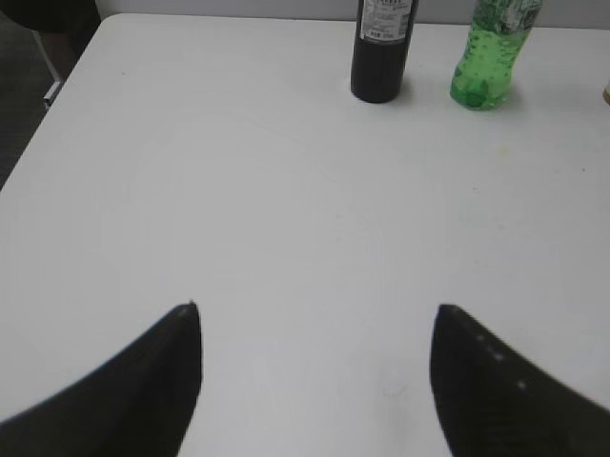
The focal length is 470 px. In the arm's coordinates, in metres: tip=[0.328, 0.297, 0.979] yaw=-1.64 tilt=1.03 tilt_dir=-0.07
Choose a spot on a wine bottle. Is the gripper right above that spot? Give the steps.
Wine bottle: pixel (381, 49)
Going straight down, the gripper lands: below the image
Gap right in the image ~ 0.073 m
Gap up in the image ~ 0.385 m
Image right, in the arm's axes = (cos(yaw), sin(yaw)) = (cos(-1.64), sin(-1.64)) = (-0.069, -0.998)
Image up, in the arm's axes = (-sin(yaw), cos(yaw)) = (0.998, -0.069)
Move = gap right * image right + gap up * image up = 0.073 * (-0.069, -0.998) + 0.385 * (0.998, -0.069) = (0.379, -0.099) m
Goal = tip + move = (0.328, 0.297) + (0.379, -0.099) = (0.707, 0.198) m
Length of the move = sqrt(0.379**2 + (-0.099)**2) = 0.392 m
Lined up (within 0.02 m)? 0.392 >= 0.02, so no
